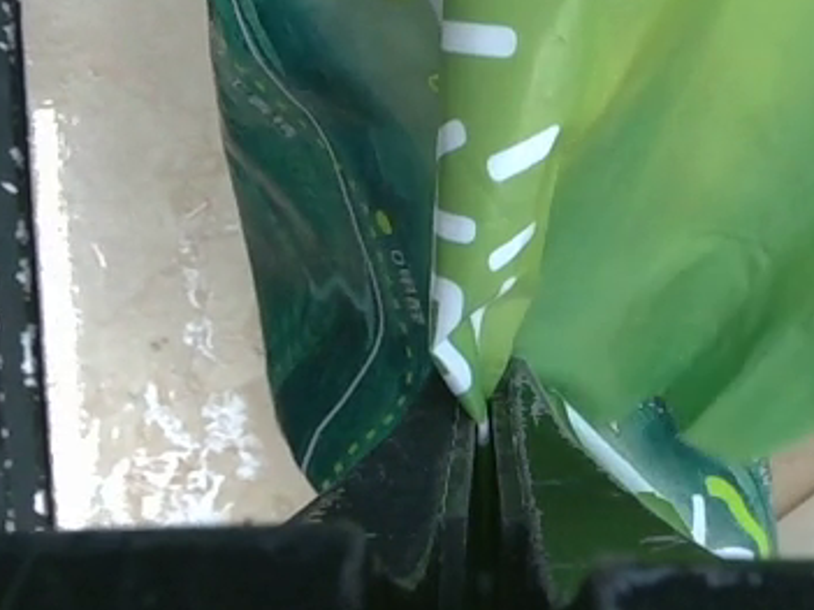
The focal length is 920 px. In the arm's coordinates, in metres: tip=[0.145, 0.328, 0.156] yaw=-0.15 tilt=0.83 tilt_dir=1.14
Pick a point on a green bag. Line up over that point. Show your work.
Green bag: pixel (731, 61)
Where the gripper would land: (354, 282)
Gap right in the image ≈ 0.040 m
Gap up in the image ≈ 0.052 m
Image right, in the arm's axes = (cos(yaw), sin(yaw)) = (cos(-0.15), sin(-0.15)) = (0.989, -0.149)
Image up, in the arm's axes = (-sin(yaw), cos(yaw)) = (0.149, 0.989)
Move = gap right × image right + gap up × image up = 0.040 × (0.989, -0.149) + 0.052 × (0.149, 0.989) = (0.047, 0.045) m
Goal = tip + move = (0.145, 0.328) + (0.047, 0.045) = (0.192, 0.373) m
Distance to move = √(0.047² + 0.045²) = 0.065 m
Lined up already (within 0.02 m)? 0.065 ≥ 0.02, so no
